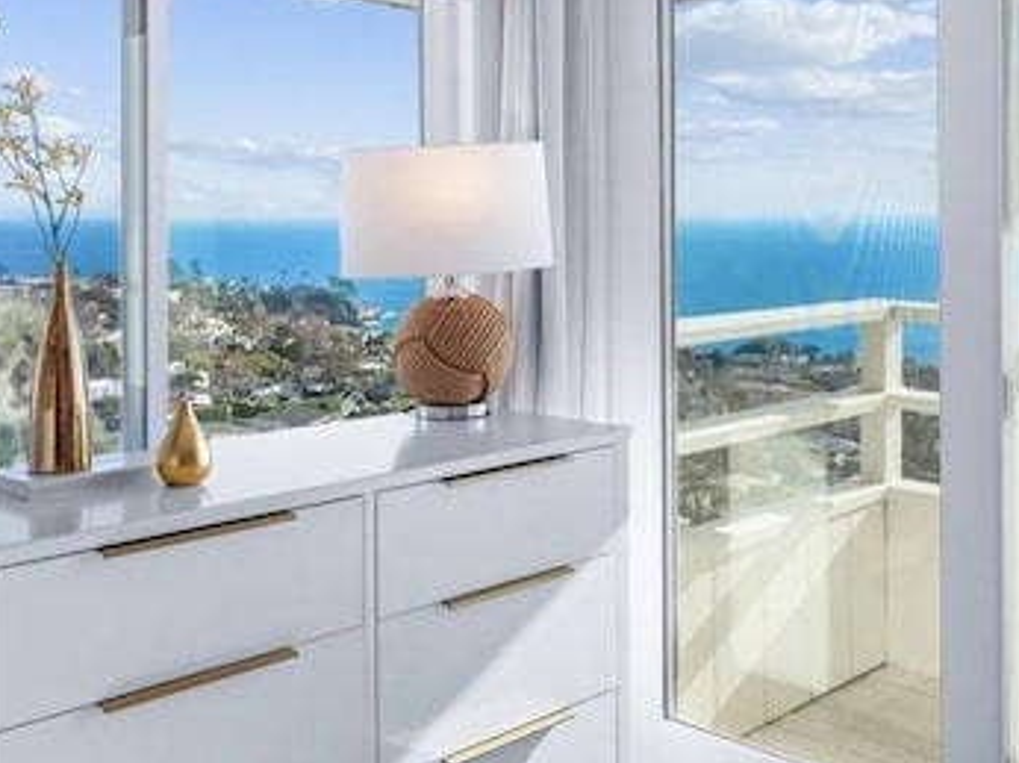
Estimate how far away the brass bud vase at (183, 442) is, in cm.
199.2
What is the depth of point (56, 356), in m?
1.949
